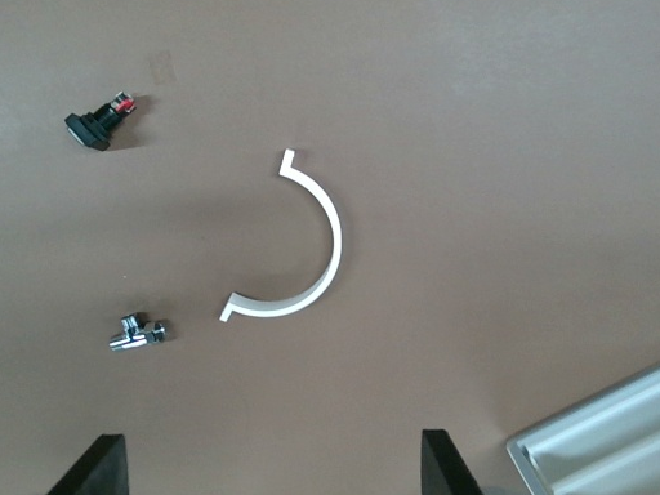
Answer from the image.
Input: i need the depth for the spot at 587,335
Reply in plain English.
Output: The spot at 587,335 has a depth from the camera of 55.1 cm.
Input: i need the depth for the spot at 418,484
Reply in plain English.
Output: The spot at 418,484 has a depth from the camera of 60.0 cm.
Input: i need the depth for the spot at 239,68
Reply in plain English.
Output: The spot at 239,68 has a depth from the camera of 48.4 cm.
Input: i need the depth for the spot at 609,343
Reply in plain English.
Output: The spot at 609,343 has a depth from the camera of 55.3 cm.
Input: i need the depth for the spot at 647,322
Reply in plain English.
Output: The spot at 647,322 has a depth from the camera of 54.7 cm.
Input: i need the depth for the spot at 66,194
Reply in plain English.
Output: The spot at 66,194 has a depth from the camera of 51.4 cm.
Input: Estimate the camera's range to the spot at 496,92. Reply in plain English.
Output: Along the camera's viewing axis, the spot at 496,92 is 49.0 cm out.
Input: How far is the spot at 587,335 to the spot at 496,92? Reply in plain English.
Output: The real-world distance between the spot at 587,335 and the spot at 496,92 is approximately 28.0 cm.
